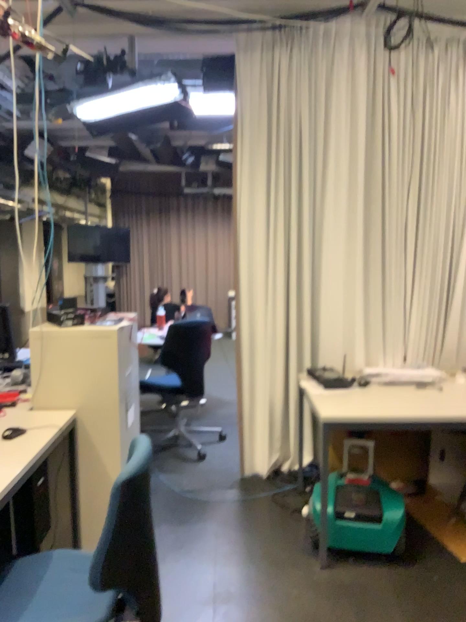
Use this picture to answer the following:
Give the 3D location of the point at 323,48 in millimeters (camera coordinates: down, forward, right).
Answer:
(-1554, 3111, 530)

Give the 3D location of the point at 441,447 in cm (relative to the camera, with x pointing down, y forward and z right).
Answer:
(84, 319, 127)

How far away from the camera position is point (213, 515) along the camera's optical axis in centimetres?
292

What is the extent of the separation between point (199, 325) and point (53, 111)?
182cm

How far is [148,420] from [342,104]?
2.90 m

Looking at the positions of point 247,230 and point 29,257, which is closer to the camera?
point 29,257

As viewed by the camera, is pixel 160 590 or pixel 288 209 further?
pixel 288 209

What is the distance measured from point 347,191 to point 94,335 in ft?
5.79

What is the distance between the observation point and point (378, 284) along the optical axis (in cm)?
328

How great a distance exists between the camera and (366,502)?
2.58 meters

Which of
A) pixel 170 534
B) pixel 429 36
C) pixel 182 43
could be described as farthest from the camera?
pixel 182 43

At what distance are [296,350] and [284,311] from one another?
26 cm

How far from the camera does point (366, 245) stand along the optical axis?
10.7ft

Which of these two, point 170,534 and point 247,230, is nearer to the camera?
point 170,534

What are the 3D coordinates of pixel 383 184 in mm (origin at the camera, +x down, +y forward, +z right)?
(-761, 3191, 915)

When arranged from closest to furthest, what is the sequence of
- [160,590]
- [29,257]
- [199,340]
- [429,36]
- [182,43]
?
[160,590] < [29,257] < [429,36] < [182,43] < [199,340]

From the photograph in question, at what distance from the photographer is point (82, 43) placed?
120 inches

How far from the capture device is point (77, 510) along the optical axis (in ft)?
8.50

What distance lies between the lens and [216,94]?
3.49 meters

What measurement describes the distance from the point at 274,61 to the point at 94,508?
270 centimetres

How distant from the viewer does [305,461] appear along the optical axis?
3.41 meters

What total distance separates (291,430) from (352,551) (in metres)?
0.97

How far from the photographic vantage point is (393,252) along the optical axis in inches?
128
